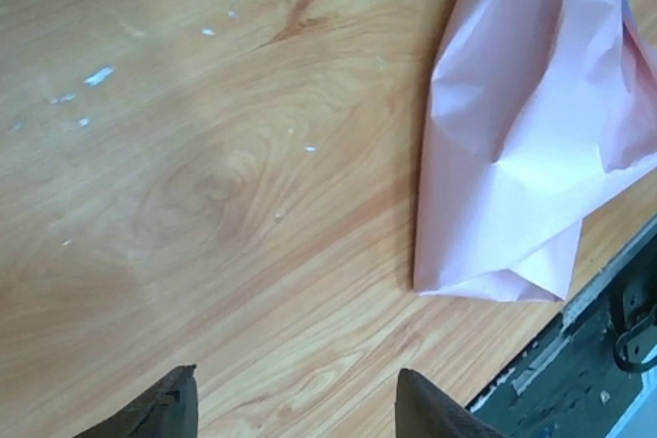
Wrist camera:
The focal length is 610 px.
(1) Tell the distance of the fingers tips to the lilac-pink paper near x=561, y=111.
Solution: around 5.9 in
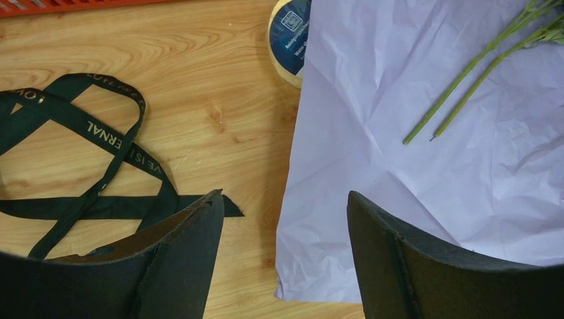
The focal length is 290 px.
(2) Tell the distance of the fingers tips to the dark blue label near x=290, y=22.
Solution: around 8.9 in
